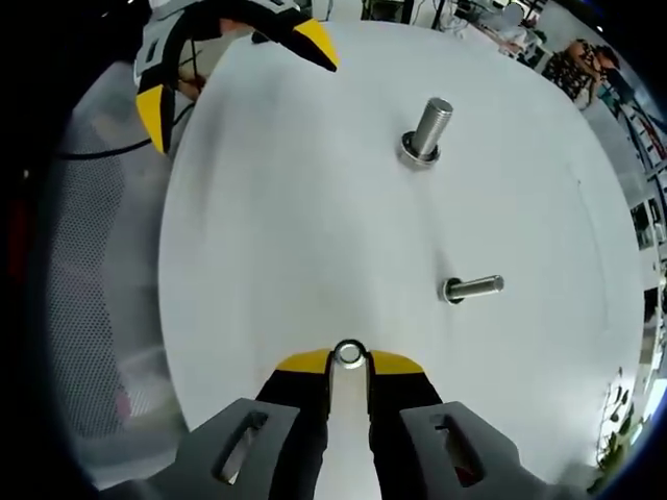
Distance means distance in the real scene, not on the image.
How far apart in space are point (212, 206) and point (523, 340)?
30.1cm

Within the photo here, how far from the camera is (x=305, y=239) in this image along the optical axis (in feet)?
0.516

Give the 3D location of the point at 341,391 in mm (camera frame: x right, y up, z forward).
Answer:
(0, -94, 133)

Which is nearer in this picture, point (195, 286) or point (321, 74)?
point (195, 286)

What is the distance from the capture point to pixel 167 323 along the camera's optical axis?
14.0cm

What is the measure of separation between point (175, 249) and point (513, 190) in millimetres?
332

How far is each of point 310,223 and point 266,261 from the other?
4.3 cm

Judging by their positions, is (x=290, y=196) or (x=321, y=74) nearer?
(x=290, y=196)

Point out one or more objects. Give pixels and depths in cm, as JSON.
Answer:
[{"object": "small washer", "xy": [349, 355], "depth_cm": 12.4}, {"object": "small bolt", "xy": [474, 289], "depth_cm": 11.0}]

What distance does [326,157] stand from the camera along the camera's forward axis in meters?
0.174

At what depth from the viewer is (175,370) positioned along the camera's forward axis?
0.130 meters

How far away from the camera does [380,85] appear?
0.666 feet

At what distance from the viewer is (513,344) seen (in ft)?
0.453

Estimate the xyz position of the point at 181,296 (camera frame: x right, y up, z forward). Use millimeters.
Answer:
(-132, -34, 146)

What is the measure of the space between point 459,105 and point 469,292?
0.776 feet

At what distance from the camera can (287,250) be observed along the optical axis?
0.509 feet

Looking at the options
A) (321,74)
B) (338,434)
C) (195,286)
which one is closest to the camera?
(338,434)

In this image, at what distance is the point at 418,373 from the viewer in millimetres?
77
